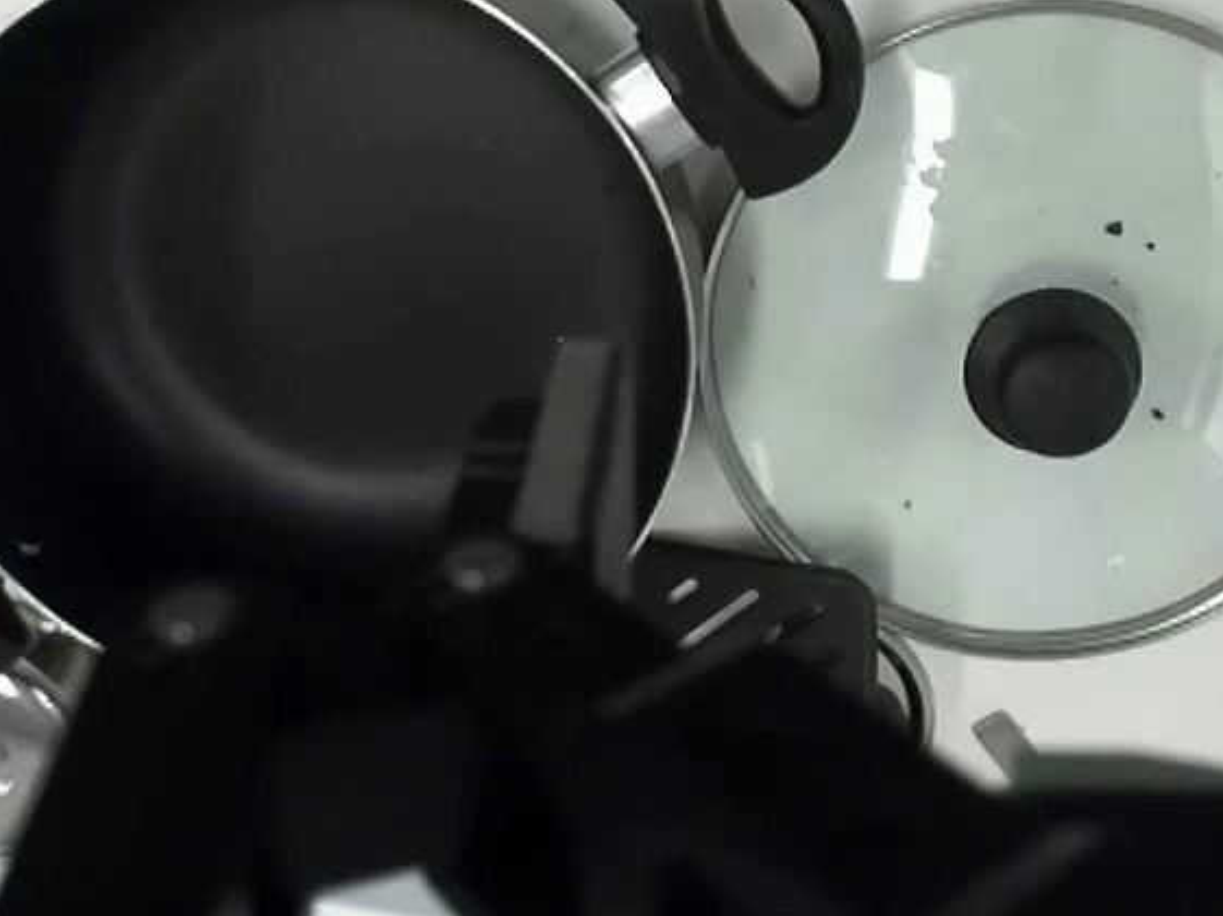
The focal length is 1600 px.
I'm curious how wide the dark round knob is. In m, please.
0.059
